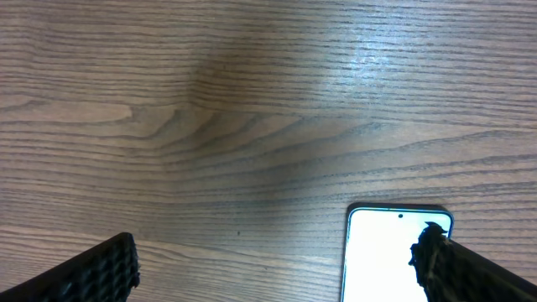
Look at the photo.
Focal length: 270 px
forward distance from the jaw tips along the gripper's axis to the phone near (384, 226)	0.09 meters.
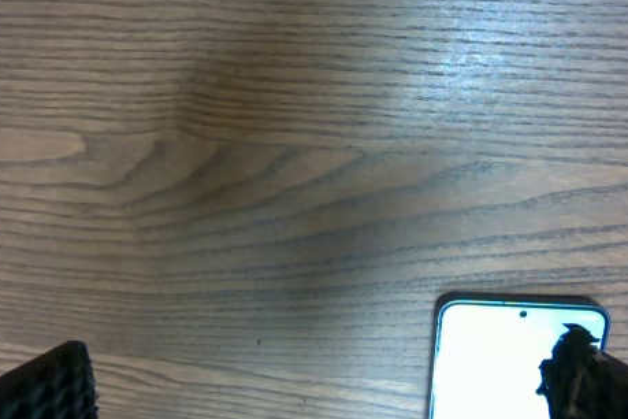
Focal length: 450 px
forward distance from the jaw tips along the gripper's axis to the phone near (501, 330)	0.09 meters.
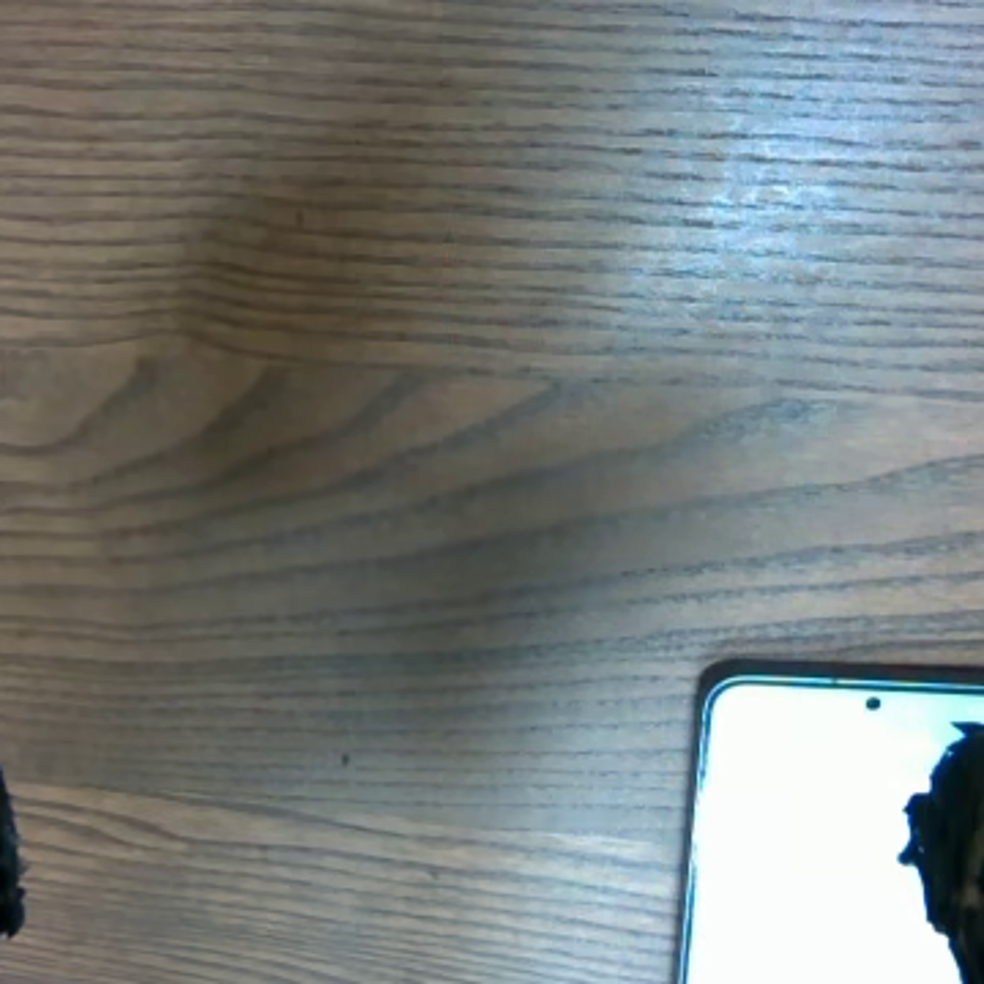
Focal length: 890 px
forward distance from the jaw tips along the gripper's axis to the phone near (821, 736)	0.09 meters.
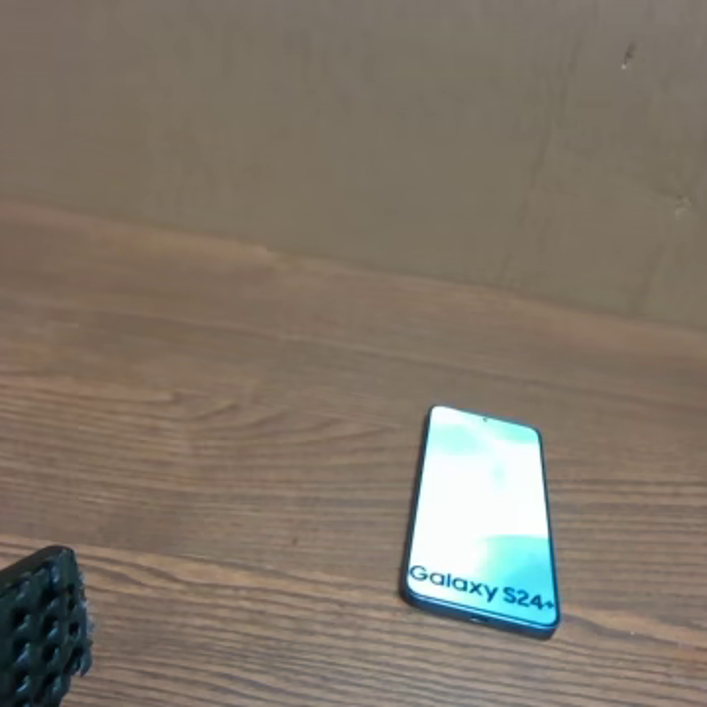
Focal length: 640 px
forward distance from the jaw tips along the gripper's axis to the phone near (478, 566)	0.16 meters.
